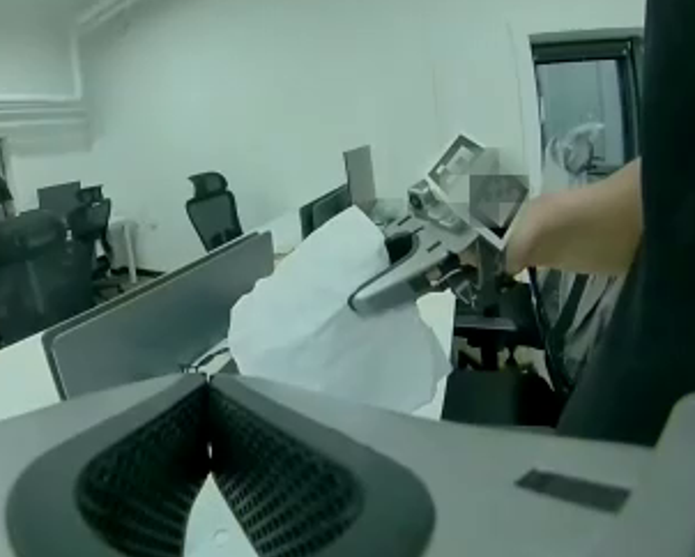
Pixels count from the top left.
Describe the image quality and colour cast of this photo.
The photo is somewhat soft and blurry, with a greenish tint.
Does the point at (472,169) lie beyond 0.61 m of the camera?
No
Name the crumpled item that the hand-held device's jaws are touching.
a white sheet
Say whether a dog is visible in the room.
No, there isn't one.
